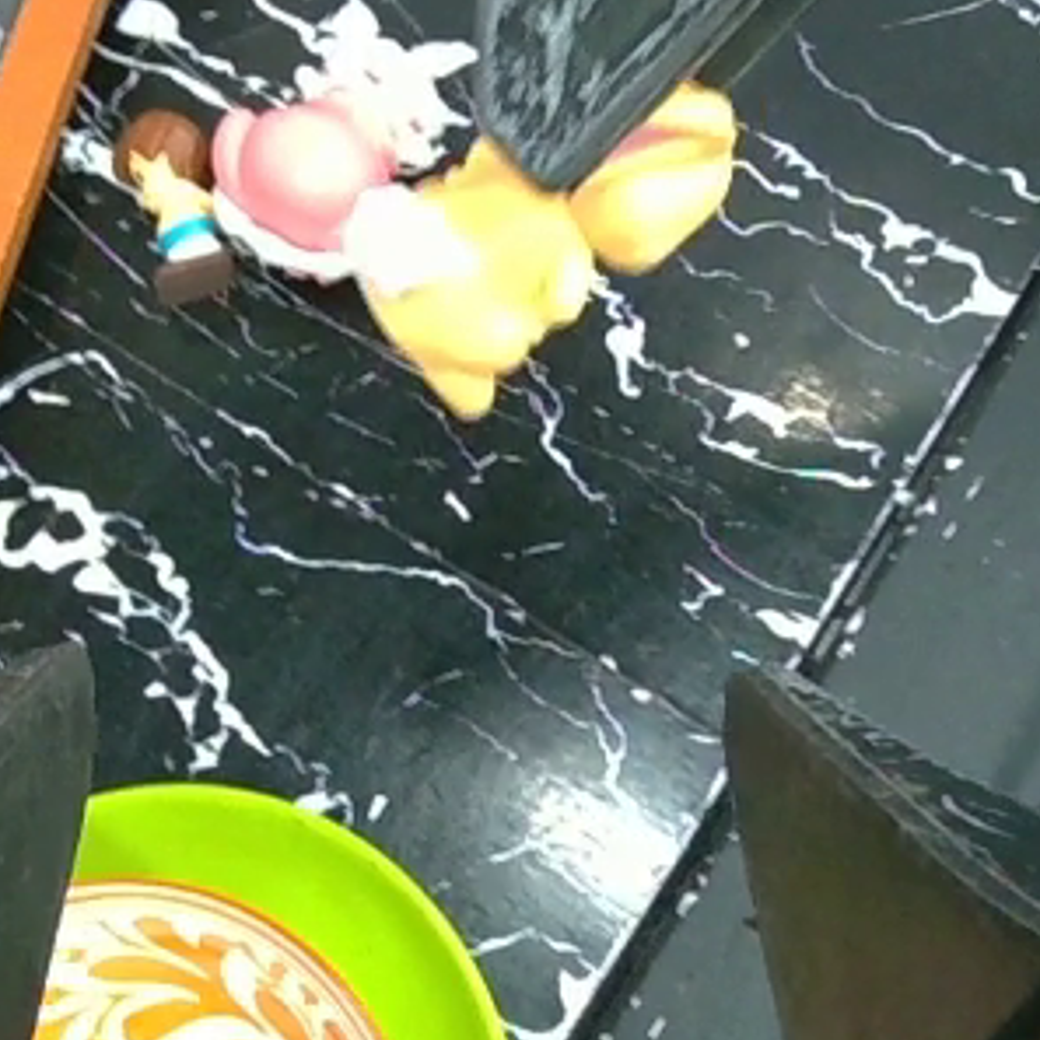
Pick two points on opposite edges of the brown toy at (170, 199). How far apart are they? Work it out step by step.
Physical span ≈ 5.3 cm
Edge pixels: (151, 109), (192, 301)
Apparent span = √((192 − 151)² + (301 − 109)²) = 196 px
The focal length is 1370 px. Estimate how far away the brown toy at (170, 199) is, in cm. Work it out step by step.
Distance from the camera = focal length × physical span / apparent span = 1370 × 5.3 / 196 = 37.0 cm
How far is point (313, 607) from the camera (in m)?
0.34
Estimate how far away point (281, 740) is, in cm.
32.9
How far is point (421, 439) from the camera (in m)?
0.35
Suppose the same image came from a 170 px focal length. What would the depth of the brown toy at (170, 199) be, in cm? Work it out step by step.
Distance from the camera = focal length × physical span / apparent span = 170 × 5.3 / 196 = 4.6 cm
